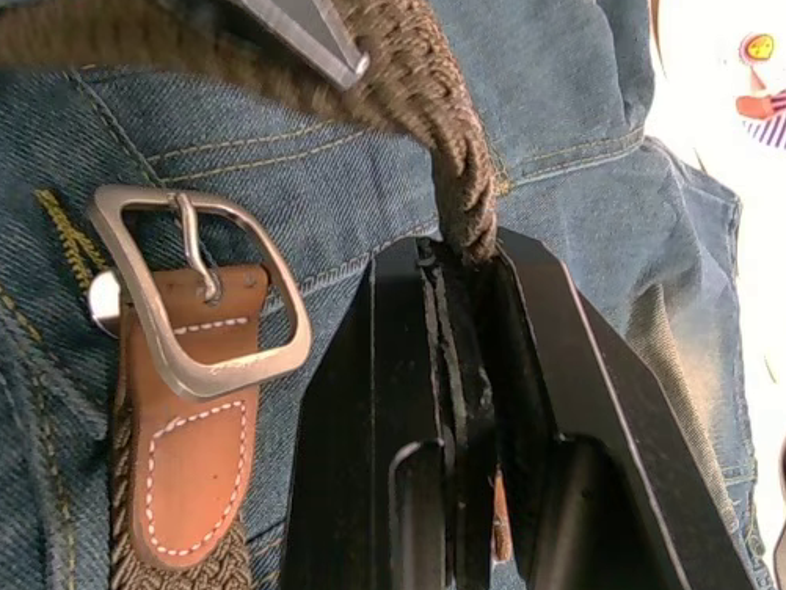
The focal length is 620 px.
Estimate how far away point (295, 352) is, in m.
0.138
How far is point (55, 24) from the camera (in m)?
0.090
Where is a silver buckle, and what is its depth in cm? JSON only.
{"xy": [195, 382], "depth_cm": 10.8}
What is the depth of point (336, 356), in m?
0.067
